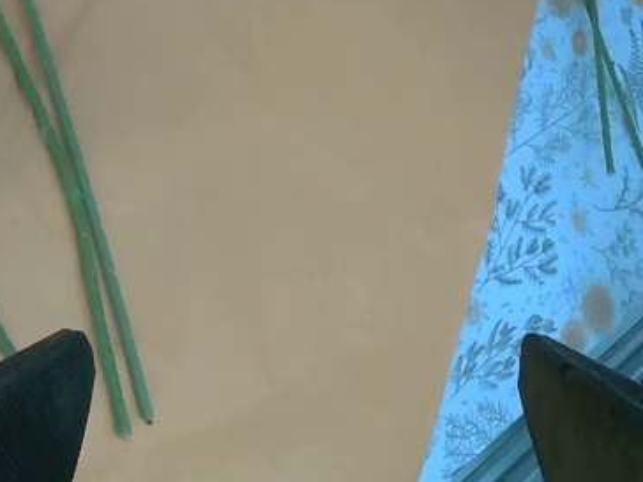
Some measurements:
### you're the gripper. is the paper at (x=290, y=18) less than 0.5 m from your fingertips? Answer yes or no.
Yes

